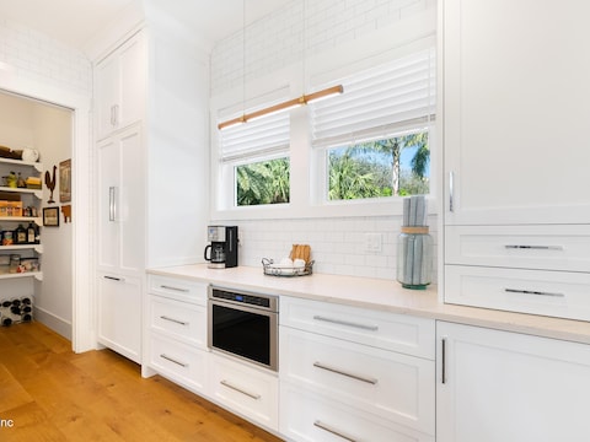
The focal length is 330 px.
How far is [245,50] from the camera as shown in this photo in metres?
2.96

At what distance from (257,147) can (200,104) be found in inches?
29.0

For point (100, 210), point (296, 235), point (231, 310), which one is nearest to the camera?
point (231, 310)

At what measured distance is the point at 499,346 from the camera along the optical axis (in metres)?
1.22

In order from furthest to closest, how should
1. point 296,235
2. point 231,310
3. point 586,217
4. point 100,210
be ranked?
point 100,210
point 296,235
point 231,310
point 586,217

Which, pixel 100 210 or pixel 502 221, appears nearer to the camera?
pixel 502 221

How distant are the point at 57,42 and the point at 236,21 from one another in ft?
6.04

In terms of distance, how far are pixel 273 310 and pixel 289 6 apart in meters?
2.37

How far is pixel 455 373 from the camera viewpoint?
130 cm

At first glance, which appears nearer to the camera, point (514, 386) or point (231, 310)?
point (514, 386)

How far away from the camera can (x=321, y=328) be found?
1.67 meters

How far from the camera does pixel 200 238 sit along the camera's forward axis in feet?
10.3

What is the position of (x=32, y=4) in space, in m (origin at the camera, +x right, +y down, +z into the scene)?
(-2.16, -1.78, 2.71)

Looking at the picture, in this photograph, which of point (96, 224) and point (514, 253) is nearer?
point (514, 253)

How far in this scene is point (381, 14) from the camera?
216 cm

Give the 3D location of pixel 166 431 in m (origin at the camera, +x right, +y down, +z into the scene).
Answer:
(-0.78, 1.27, 2.00)

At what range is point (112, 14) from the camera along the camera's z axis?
282 centimetres

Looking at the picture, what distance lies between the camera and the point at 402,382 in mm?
1416

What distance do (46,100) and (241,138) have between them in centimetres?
192

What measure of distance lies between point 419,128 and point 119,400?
108 inches

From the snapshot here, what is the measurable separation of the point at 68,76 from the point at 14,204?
6.56ft

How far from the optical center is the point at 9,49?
292 centimetres

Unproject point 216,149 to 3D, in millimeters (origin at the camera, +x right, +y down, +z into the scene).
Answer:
(-740, -680, 3131)
